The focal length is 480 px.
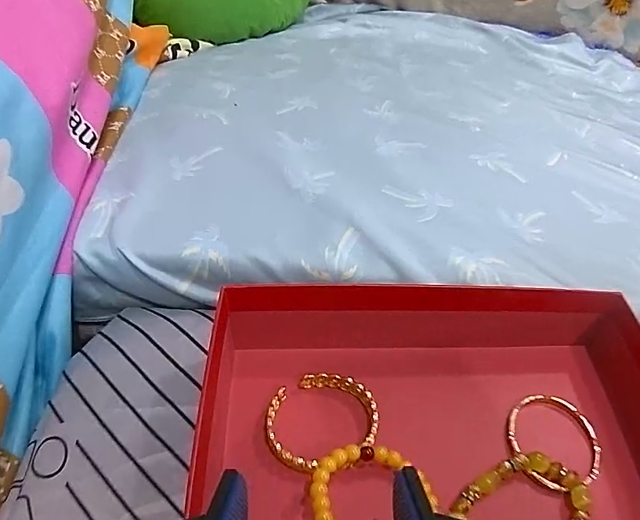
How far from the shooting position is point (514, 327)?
0.270m

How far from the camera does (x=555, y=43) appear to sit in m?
0.810

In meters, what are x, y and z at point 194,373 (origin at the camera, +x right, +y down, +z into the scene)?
(-0.072, 0.064, 0.264)

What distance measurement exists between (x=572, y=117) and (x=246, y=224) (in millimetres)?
454

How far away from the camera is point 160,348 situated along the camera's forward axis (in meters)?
0.278

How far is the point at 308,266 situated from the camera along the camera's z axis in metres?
0.286

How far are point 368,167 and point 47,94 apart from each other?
245 mm

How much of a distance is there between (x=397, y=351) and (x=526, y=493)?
0.110 metres

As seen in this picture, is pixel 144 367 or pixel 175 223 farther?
pixel 175 223

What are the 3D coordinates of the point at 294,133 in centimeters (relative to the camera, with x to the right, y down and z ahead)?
(-2.2, -11.4, 42.3)

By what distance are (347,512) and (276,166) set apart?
0.848 ft

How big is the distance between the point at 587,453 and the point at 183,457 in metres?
0.218

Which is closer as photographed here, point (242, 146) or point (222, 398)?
point (222, 398)

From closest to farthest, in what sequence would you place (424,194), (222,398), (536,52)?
(222,398) < (424,194) < (536,52)

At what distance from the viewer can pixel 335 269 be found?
0.933ft

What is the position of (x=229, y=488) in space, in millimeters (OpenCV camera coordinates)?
(-22, 53, 103)

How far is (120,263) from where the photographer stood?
0.298 m

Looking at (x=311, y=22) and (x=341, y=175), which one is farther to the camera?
(x=311, y=22)

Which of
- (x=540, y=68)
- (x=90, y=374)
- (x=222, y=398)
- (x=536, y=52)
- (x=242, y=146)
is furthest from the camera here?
(x=536, y=52)

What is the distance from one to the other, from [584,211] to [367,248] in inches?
7.95

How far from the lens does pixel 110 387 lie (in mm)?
255

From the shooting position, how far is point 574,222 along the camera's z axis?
34.1 centimetres

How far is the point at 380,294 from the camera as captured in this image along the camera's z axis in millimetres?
254
